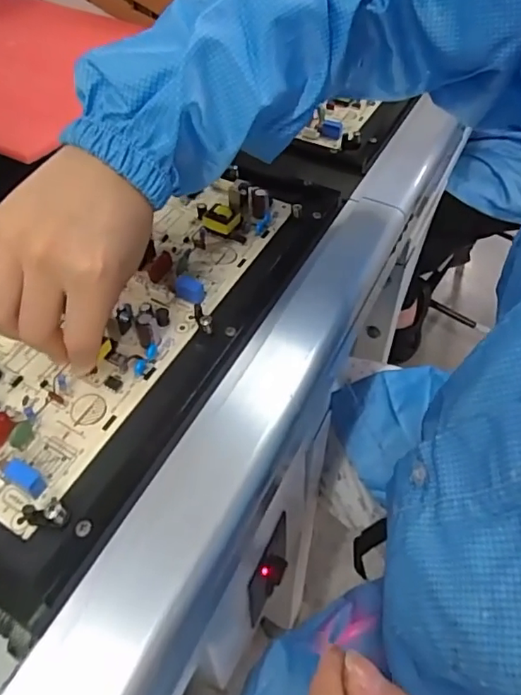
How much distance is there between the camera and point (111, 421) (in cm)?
31.8

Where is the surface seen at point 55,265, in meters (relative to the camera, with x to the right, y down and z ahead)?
(-0.098, -0.043, 0.252)

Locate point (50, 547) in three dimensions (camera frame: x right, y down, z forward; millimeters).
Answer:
(-98, 87, 277)

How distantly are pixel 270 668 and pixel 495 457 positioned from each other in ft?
1.017

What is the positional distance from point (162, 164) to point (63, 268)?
2.91 inches

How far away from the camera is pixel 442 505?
265 millimetres

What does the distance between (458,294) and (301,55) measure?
121.6cm

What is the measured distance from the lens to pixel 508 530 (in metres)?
0.232

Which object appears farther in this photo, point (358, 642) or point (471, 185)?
point (471, 185)

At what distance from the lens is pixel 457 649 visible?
9.44 inches

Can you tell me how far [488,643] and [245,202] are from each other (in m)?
0.310

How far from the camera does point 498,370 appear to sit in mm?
249

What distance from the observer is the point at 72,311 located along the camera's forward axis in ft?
0.884

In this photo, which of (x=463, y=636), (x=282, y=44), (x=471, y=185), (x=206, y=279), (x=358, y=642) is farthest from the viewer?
(x=471, y=185)

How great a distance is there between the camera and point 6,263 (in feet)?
0.864

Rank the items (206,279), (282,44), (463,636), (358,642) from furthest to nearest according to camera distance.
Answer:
(358,642) > (206,279) > (282,44) > (463,636)

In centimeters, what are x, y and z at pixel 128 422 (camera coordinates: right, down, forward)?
(-7.6, 3.6, 32.2)

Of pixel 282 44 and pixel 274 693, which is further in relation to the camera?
pixel 274 693

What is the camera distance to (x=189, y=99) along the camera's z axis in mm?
238

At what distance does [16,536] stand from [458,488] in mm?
209

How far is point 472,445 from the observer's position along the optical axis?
25.6cm

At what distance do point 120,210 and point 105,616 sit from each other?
0.400 m

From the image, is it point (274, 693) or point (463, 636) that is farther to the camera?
point (274, 693)
